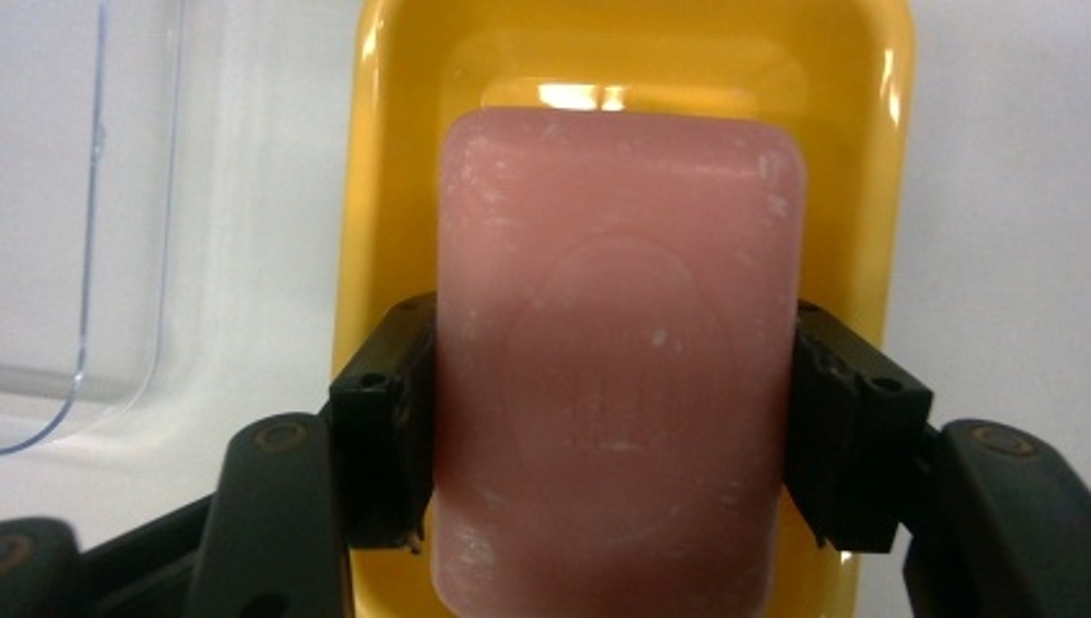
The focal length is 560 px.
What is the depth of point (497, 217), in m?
0.065
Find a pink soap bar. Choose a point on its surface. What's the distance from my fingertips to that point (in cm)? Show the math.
Where the fingertips would meet: pixel (588, 341), depth ≈ 11.2 cm
Pink soap bar: pixel (623, 215), depth ≈ 6.4 cm
Ahead = object depth - fingertip depth = 6.4 - 11.2 = -4.8 cm
Right of the fingertips ≈ 0.0 cm
Down from the fingertips ≈ -1.7 cm
Distance = sqrt(ahead^2 + right^2 + down^2) = sqrt((-4.8)^2 + 0.0^2 + (-1.7)^2) = 5.1 cm
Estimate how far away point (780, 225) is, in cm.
6.5
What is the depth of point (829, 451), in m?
0.068
